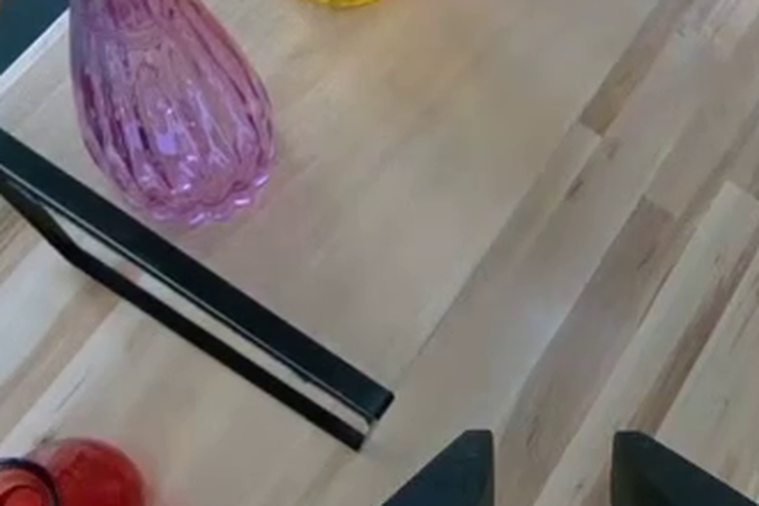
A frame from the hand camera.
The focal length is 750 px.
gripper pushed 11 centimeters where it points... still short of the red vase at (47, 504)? Yep.
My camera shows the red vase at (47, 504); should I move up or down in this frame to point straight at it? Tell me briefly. Needs to go down.
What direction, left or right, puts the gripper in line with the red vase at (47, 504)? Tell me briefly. Left!
